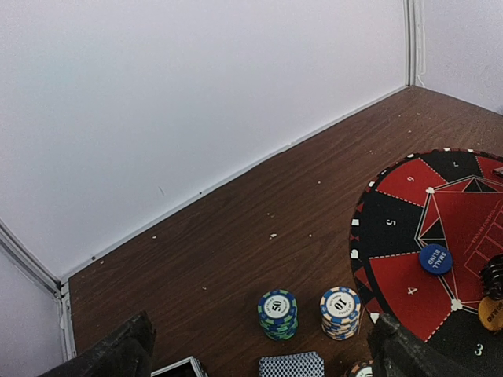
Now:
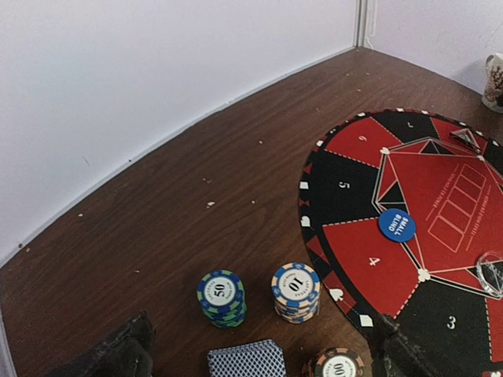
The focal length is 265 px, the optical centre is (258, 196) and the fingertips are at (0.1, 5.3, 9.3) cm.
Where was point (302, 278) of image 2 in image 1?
[346, 300]
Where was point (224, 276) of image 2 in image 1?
[281, 294]
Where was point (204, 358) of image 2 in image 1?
[256, 363]
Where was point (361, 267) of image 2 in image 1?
[400, 295]
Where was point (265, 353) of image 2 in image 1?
[309, 362]
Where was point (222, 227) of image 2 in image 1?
[282, 256]
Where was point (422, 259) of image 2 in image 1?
[456, 290]
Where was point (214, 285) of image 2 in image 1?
[272, 301]
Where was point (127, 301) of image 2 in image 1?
[194, 312]
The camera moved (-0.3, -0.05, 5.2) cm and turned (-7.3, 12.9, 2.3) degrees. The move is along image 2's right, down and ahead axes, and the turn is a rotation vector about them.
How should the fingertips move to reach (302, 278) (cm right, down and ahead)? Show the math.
In image 1: (346, 300)
Lens distortion: too large to triangulate
Depth ~ 21.2 cm
Right of the camera ~ 3.7 cm
Down from the camera ~ 6.9 cm
From the fingertips = (right, down, depth) - fingertips = (3.7, 6.9, 21.2) - (0.1, 5.3, 9.3) = (3.6, 1.6, 11.9) cm
Between the fingers? no
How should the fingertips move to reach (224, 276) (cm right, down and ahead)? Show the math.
In image 1: (281, 294)
Lens distortion: too large to triangulate
Depth ~ 22.3 cm
Right of the camera ~ -3.0 cm
Down from the camera ~ 7.0 cm
From the fingertips = (right, down, depth) - fingertips = (-3.0, 7.0, 22.3) - (0.1, 5.3, 9.3) = (-3.1, 1.7, 13.0) cm
Between the fingers? no
